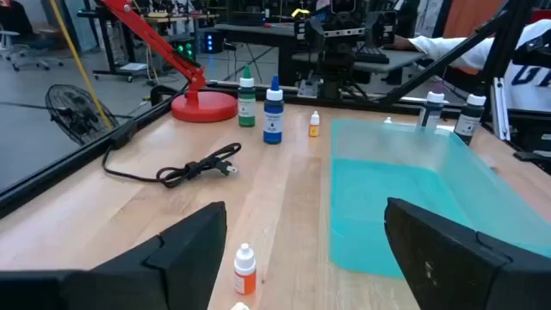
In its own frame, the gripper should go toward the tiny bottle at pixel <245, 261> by 3.8 cm left and 11.0 cm down.
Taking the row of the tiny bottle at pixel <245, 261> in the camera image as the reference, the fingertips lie above it.
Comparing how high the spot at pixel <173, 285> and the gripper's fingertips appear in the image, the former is lower.
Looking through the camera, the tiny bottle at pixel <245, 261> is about 24.0 cm away.
